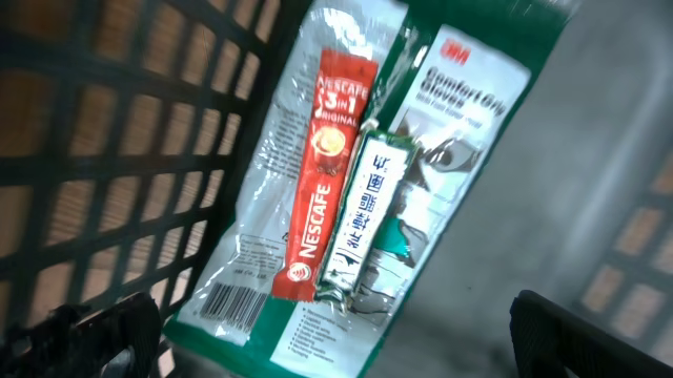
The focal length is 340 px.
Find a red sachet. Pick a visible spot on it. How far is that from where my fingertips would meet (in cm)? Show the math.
Where the fingertips would meet: at (333, 310), depth ≈ 9.5 cm
Red sachet: at (347, 74), depth ≈ 19.5 cm
Forward = object depth − fingertip depth = 19.5 − 9.5 = 10.0 cm
Right of the fingertips ≈ 0.7 cm
Down from the fingertips ≈ -10.0 cm
Distance = √(forward² + right² + down²) = √(10.0² + 0.7² + (-10.0)²) = 14.2 cm
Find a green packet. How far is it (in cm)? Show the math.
Pixel: (466, 51)
Edges: (265, 120), (450, 218)
Size in the image = √((450 − 265)² + (218 − 120)²) = 209 px
Actual size ≈ 12.7 cm
Depth = focal length × actual size ÷ size in the image = 340 × 12.7 ÷ 209 = 20.7 cm
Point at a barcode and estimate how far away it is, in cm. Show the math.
Pixel: (235, 303)
Edges: (208, 297), (259, 314)
Size in the image = √((259 − 208)² + (314 − 297)²) = 54 px
Actual size ≈ 3.6 cm
Depth = focal length × actual size ÷ size in the image = 340 × 3.6 ÷ 54 = 22.7 cm
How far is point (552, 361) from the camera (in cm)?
7.5
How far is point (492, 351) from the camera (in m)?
0.23
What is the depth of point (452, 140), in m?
0.20
